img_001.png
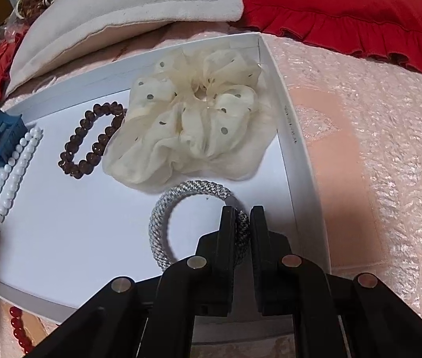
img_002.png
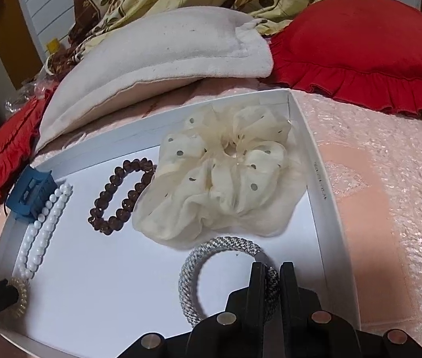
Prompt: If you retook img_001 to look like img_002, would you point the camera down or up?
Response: up

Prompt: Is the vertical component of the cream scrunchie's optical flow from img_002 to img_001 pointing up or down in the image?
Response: up

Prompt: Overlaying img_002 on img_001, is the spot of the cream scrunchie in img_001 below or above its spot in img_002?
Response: above

